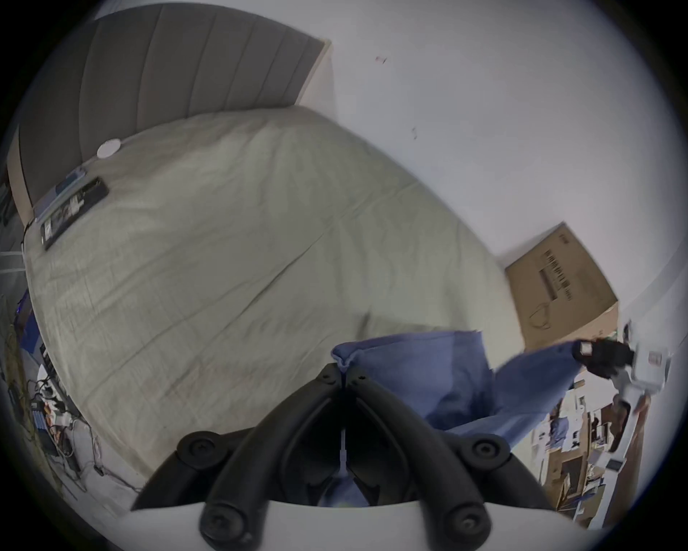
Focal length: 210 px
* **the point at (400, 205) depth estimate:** 57.2 centimeters
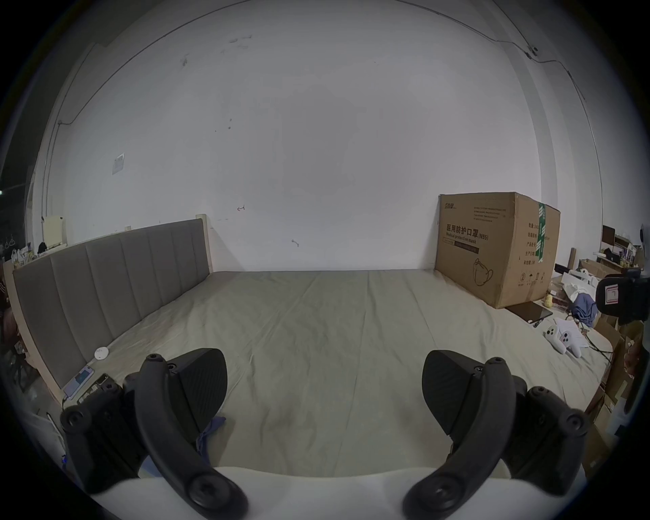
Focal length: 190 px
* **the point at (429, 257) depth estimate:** 116.4 centimeters
